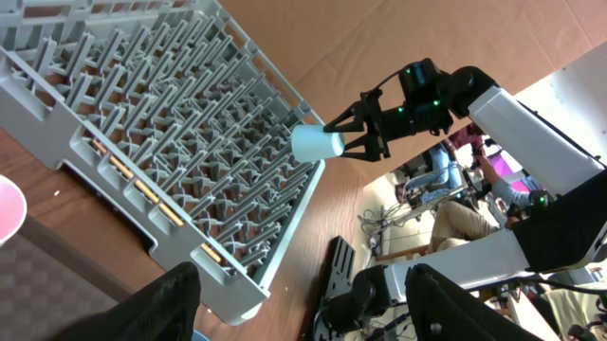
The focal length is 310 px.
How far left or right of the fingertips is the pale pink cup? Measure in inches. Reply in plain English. Laterally, the pale pink cup lies away from the gripper tips by 9.9 inches left.
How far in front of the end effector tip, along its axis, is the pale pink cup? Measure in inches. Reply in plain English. The forward distance from the fingertips along the approach axis to the pale pink cup is 6.0 inches.
